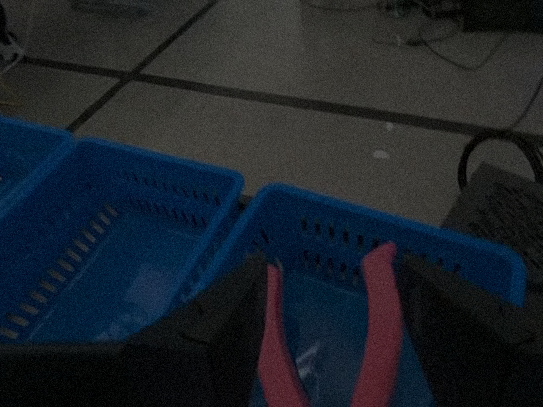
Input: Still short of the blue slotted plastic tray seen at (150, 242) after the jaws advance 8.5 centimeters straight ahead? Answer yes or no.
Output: Yes
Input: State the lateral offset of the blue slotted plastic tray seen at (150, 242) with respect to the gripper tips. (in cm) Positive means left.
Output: 10.2
